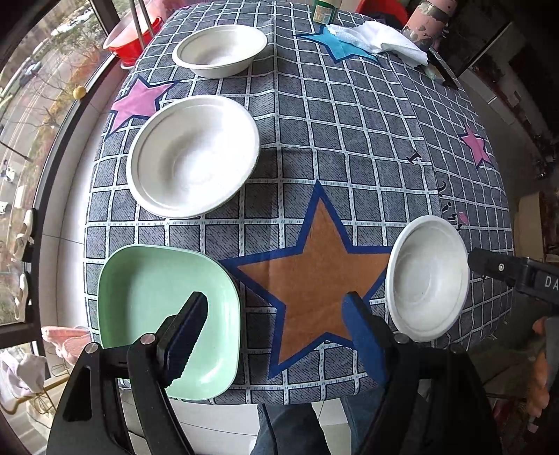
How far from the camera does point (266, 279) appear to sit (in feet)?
0.623

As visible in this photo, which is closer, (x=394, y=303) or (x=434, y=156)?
(x=394, y=303)

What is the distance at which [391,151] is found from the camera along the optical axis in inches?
8.83

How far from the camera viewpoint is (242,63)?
0.186 m

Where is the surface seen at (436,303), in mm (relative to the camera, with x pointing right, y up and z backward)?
(185, -75, -192)

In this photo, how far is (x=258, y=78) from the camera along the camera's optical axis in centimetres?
22.0

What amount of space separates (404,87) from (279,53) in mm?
208

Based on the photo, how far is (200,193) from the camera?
0.603ft

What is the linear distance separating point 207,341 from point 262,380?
0.216 feet

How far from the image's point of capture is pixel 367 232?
0.207 metres

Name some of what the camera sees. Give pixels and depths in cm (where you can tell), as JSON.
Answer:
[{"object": "white rag", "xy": [384, 38]}, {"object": "bottle", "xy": [324, 11]}, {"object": "red basin", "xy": [129, 38]}, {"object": "green square plate", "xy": [164, 315]}, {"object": "checked star-print cloth", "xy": [349, 157], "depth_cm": 21.3}]

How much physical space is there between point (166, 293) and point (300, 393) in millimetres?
162

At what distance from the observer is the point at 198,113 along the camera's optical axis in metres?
0.174

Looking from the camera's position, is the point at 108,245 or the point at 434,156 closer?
the point at 108,245

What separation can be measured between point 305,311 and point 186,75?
1.054ft

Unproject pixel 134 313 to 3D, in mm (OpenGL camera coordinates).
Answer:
(-138, -73, -169)

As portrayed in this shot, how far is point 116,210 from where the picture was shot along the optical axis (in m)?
0.180
